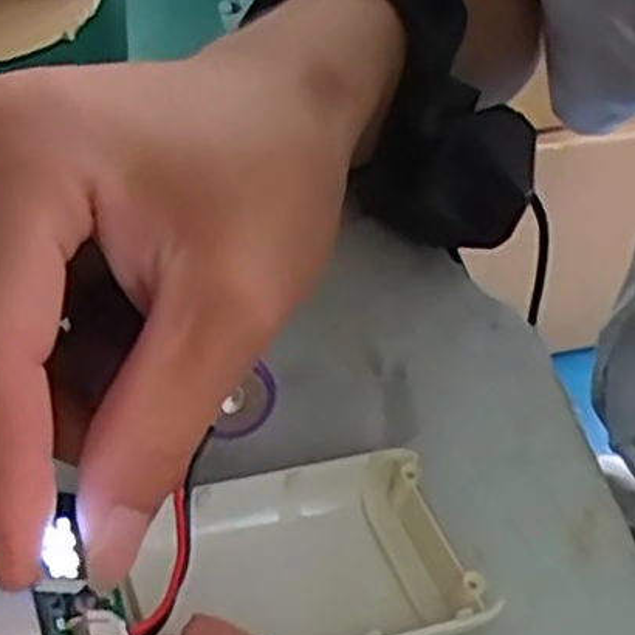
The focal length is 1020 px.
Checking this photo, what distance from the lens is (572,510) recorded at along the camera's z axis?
0.757 feet

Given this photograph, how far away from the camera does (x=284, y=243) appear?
0.623 ft

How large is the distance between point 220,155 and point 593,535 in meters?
0.12

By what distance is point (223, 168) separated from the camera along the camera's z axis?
0.599 ft

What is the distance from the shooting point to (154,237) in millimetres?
177

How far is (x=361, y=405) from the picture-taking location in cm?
24.9

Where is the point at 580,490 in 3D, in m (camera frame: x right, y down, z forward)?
(0.058, 0.039, 0.234)

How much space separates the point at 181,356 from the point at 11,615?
0.05m

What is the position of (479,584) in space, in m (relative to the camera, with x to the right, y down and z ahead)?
(0.031, 0.053, 0.205)

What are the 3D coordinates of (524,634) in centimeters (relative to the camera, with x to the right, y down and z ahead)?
(4.1, 6.4, 20.9)

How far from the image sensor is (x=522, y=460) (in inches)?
9.41

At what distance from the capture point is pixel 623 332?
32.1 centimetres

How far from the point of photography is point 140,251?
177mm

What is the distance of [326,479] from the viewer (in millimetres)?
221
